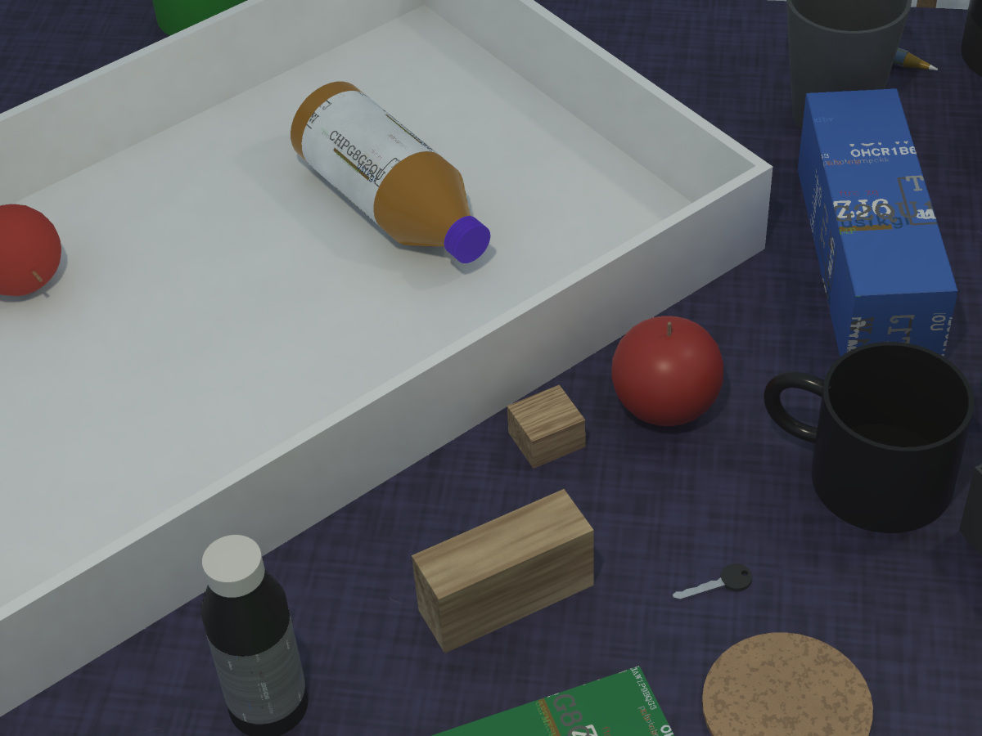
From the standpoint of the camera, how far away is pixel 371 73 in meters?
1.37

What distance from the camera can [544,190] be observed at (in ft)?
4.14

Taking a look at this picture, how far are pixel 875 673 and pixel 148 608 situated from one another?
0.42 metres

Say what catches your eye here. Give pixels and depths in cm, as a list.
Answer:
- bottle (386,171): 118.9 cm
- mug (889,414): 108.3 cm

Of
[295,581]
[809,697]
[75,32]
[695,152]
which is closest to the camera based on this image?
[809,697]

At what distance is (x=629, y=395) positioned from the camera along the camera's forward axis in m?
1.07

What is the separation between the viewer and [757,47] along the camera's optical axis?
137.2 cm

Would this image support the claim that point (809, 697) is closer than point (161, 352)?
Yes

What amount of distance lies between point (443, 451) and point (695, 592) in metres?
0.19

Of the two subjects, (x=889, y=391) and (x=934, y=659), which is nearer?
(x=934, y=659)

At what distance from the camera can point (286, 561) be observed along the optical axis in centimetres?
104.3

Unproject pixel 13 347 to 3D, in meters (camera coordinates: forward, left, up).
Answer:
(1.174, 0.324, 0.014)

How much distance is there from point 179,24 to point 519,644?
0.66m

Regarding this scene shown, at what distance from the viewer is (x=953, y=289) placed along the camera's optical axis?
107.6cm

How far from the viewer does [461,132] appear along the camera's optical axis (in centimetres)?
131.0

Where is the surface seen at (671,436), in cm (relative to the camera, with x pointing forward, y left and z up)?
(109.8, -11.5, -4.3)

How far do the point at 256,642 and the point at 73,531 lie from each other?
220 mm

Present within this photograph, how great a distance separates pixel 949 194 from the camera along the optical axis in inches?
48.94
